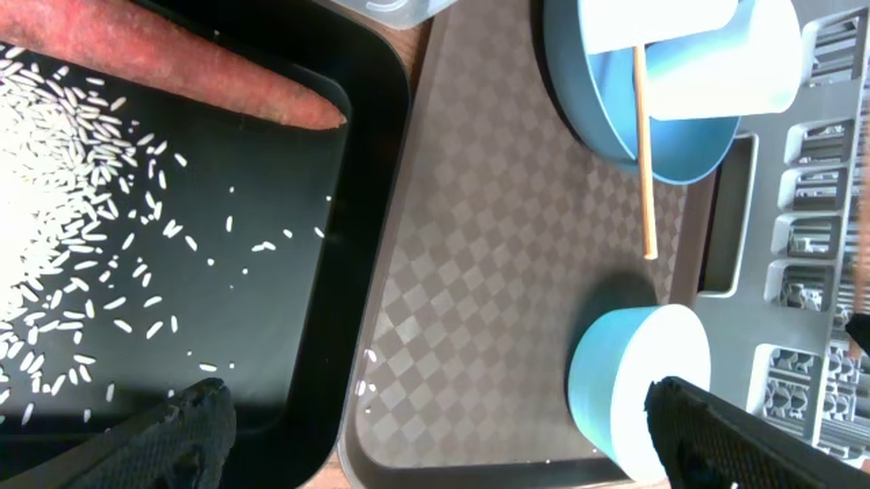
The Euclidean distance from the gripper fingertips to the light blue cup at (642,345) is 8.7 inches.
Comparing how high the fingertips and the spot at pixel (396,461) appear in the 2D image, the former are higher.
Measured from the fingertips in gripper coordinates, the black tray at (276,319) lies 2.8 inches to the left, 1.7 inches down and 3.5 inches forward.
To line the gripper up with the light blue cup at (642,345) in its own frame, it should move 5.0 inches to the right and 4.1 inches down.
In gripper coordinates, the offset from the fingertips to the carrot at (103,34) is 4.2 inches to the left, 2.8 inches up and 3.3 inches forward.
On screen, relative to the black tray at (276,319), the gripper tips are lower.
